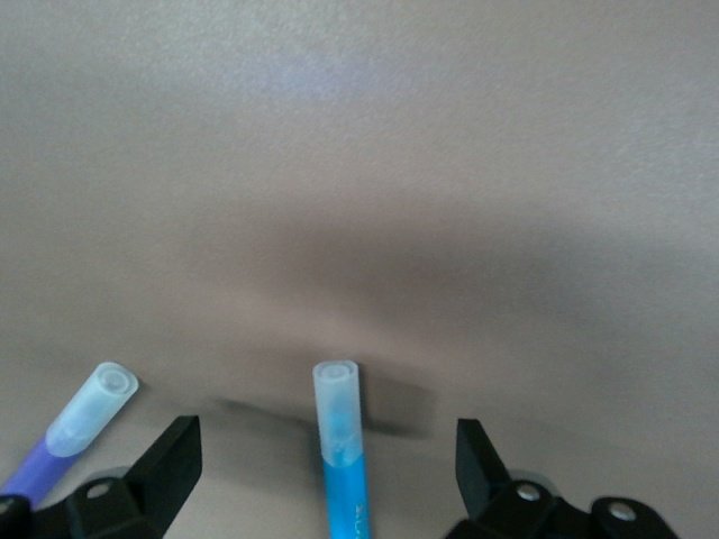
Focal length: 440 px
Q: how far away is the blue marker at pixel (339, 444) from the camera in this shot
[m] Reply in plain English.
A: The distance from the camera to the blue marker at pixel (339, 444) is 0.154 metres.
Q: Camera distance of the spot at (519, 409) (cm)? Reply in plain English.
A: The range from the camera to the spot at (519, 409) is 15.8 centimetres.
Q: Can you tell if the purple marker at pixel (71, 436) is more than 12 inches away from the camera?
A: No
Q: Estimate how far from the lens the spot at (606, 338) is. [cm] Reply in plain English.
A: The range from the camera to the spot at (606, 338) is 15.0 centimetres.
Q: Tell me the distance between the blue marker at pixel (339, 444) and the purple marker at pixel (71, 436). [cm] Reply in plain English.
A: The segment joining the blue marker at pixel (339, 444) and the purple marker at pixel (71, 436) has a length of 9.6 centimetres.
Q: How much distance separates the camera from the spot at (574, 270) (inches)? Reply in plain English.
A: The spot at (574, 270) appears at a camera distance of 5.7 inches.
